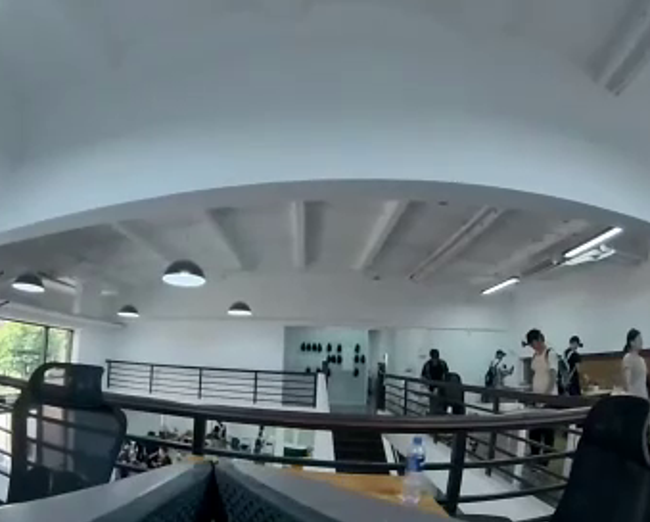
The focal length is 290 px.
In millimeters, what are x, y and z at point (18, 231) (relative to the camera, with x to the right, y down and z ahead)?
(-2307, -386, 1456)

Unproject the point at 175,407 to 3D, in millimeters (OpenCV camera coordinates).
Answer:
(-719, 735, 1185)

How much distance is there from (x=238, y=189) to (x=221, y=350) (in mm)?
5737

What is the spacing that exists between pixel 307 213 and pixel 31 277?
15.648ft

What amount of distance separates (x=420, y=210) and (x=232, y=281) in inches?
168.89

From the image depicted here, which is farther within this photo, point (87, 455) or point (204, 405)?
point (204, 405)

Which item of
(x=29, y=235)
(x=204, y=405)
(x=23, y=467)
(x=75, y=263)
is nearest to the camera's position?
(x=23, y=467)

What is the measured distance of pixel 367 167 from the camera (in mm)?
1674

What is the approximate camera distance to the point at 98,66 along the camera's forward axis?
179.3 cm

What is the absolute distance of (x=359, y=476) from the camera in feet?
3.432

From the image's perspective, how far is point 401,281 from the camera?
6931 mm

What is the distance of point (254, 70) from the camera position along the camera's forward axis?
1960 millimetres

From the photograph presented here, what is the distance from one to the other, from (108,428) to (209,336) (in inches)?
244.66

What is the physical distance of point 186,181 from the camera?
1593 millimetres

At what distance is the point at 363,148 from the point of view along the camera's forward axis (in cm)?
172.5

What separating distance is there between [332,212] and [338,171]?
3509 millimetres

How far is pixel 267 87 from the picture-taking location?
1.897 metres

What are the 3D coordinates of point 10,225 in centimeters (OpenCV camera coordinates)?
(-237.6, -44.5, 142.7)

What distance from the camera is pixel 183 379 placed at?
20.038 ft

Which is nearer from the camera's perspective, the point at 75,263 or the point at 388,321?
the point at 75,263

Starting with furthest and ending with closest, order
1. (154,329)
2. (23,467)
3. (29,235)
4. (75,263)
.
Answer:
1. (154,329)
2. (75,263)
3. (29,235)
4. (23,467)

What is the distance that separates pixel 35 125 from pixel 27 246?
10.687 ft
